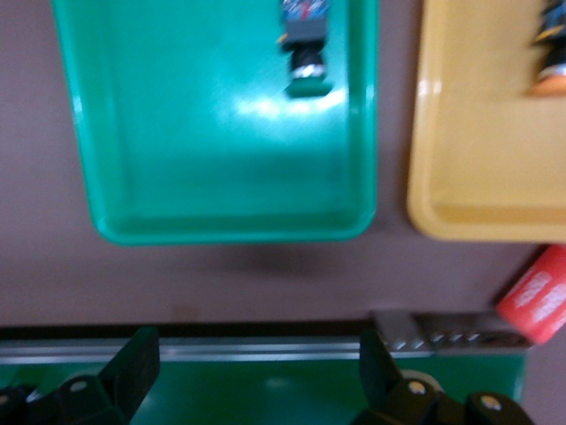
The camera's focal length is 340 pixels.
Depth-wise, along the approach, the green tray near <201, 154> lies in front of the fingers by 15.8 centimeters.
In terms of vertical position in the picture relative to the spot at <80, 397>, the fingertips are further up.
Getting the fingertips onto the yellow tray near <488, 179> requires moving 19.4 centimeters right, 7.4 centimeters up and 14.7 centimeters forward.
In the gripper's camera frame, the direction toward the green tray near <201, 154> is up.
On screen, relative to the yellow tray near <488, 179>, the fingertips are lower.
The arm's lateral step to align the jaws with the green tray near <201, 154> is 6.4 centimeters left.
